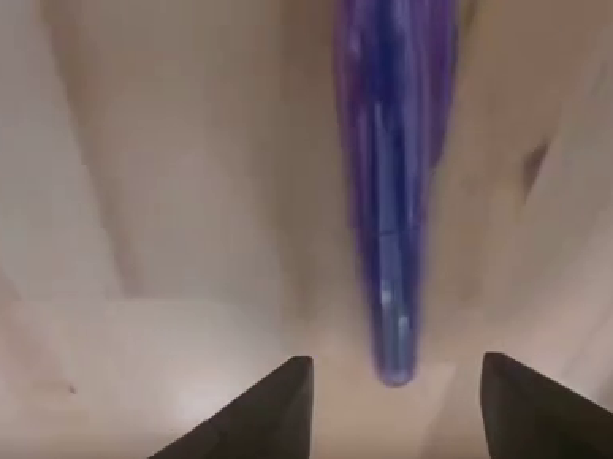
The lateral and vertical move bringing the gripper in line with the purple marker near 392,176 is 0 centimeters to the left and 4 centimeters up.
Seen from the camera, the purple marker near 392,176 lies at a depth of 8 centimeters.
